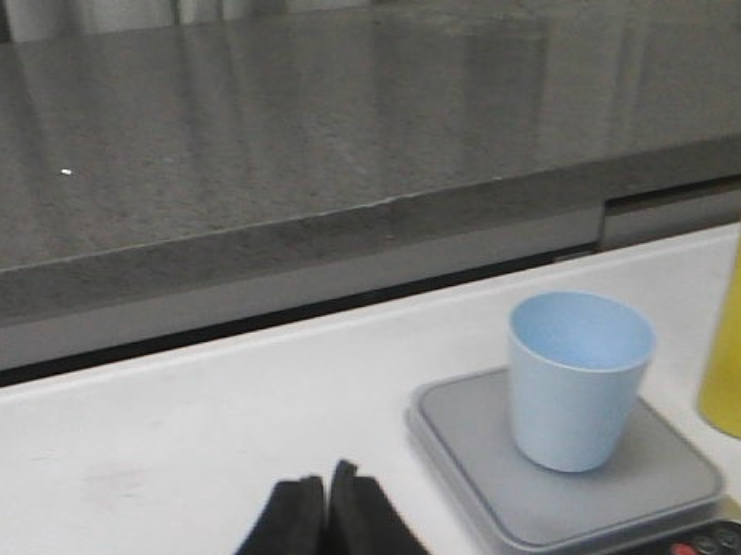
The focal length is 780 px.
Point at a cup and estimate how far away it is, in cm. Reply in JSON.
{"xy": [581, 351], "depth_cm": 44.8}
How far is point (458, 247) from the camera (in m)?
0.68
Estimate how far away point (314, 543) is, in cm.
10.3
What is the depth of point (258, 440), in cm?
53.3
